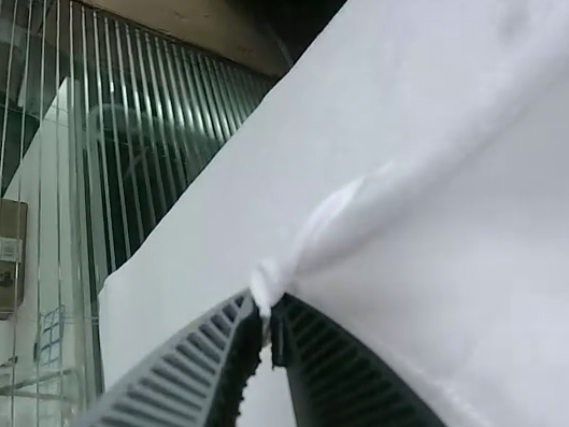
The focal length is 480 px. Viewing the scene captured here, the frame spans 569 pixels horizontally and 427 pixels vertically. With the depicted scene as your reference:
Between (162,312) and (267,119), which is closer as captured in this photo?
(267,119)

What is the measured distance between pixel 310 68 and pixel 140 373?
12.28 inches

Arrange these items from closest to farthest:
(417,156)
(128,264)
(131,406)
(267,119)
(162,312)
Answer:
(131,406) → (417,156) → (267,119) → (162,312) → (128,264)

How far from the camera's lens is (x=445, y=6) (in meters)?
0.29

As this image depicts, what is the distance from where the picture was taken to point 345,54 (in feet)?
1.13

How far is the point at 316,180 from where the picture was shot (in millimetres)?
339

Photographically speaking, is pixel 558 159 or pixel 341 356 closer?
pixel 341 356

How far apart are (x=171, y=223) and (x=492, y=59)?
32.4 centimetres

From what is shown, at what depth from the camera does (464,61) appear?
27.1 centimetres

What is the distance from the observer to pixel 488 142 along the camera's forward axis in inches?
9.49

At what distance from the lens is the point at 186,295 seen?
0.43 meters

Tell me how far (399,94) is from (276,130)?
0.12 meters

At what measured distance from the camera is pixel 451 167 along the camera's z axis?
9.69 inches

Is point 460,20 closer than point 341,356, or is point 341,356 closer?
point 341,356

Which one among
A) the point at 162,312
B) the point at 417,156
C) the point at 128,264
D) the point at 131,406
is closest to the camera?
the point at 131,406

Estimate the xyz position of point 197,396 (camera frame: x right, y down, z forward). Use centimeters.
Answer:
(-1.6, 3.4, 9.1)

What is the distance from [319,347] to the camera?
10.6 cm

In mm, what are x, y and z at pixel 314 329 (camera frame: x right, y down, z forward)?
(7, 27, 112)

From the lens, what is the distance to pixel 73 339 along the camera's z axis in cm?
60.2

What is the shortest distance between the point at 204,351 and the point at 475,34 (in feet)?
0.80

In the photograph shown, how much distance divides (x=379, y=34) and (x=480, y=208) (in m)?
0.15

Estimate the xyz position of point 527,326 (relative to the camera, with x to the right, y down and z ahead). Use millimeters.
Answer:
(103, 48, 207)

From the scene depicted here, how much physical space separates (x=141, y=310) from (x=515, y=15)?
1.327 feet
